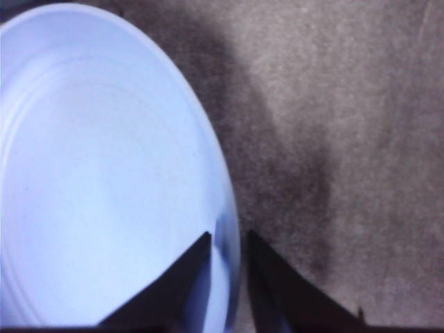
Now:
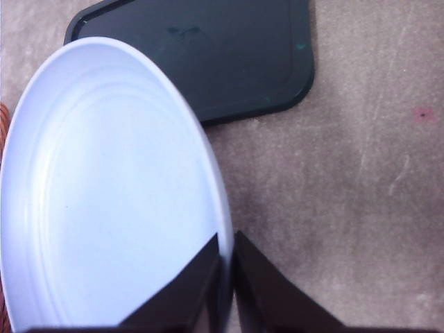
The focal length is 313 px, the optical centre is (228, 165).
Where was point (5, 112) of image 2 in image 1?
out of view
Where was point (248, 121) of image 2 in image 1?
out of view
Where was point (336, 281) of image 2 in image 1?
[358, 221]
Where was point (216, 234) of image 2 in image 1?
on the gripper
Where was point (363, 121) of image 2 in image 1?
out of view
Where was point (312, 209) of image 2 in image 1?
[326, 108]
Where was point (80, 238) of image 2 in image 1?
out of view
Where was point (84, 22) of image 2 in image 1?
out of view
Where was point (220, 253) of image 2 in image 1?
on the gripper
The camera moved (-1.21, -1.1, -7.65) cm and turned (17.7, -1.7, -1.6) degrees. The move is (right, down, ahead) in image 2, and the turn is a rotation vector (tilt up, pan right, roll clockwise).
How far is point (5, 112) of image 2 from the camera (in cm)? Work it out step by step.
In image 1: out of view, so can't triangulate
Depth by eye ~ 27.4 cm
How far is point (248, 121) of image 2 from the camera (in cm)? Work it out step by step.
In image 1: out of view, so can't triangulate
Depth by eye ~ 22.3 cm
